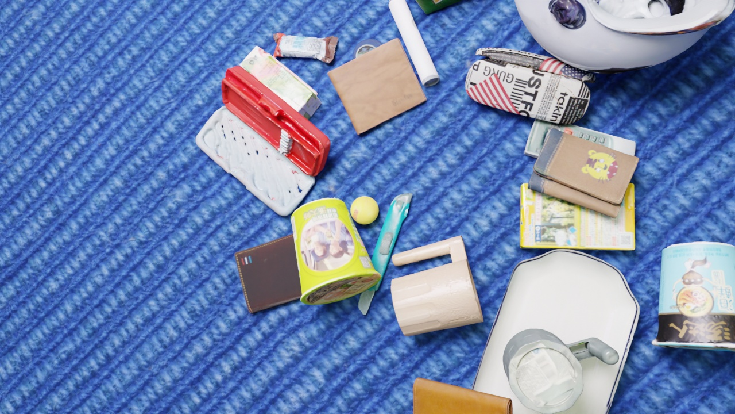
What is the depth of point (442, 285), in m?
0.663
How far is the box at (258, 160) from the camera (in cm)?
79.0
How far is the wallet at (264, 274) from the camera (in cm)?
78.0
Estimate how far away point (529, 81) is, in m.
0.680
